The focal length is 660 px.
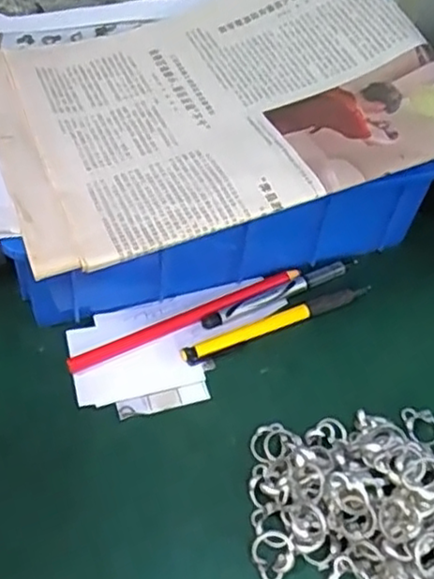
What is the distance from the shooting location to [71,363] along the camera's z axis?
39.3 centimetres

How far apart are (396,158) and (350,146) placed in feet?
0.089

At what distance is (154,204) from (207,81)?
0.368 feet

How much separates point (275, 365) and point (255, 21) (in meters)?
0.233

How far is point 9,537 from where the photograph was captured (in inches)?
13.17

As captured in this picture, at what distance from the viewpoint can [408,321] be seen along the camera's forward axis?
1.445 feet

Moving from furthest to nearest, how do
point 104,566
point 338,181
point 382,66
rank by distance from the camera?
point 382,66, point 338,181, point 104,566

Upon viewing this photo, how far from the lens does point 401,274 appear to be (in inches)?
18.21

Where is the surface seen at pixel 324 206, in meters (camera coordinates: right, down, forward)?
(0.068, -0.052, 0.412)

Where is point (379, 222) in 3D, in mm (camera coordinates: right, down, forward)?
(111, -46, 450)

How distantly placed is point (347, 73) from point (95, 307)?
22.0cm

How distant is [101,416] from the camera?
381 mm

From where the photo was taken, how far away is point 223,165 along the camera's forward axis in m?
0.371

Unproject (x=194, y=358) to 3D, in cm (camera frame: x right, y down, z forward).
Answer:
(-1.4, 4.2, 40.5)

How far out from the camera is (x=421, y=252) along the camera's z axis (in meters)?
0.479

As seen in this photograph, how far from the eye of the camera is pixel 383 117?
391 millimetres

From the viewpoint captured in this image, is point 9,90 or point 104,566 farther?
point 9,90

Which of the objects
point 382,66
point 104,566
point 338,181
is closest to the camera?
point 104,566

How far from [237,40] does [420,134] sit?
0.461 feet

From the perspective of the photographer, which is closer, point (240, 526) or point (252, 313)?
point (240, 526)

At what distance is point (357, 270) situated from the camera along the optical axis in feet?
1.508

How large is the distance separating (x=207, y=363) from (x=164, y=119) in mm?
153

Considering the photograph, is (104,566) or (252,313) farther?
(252,313)
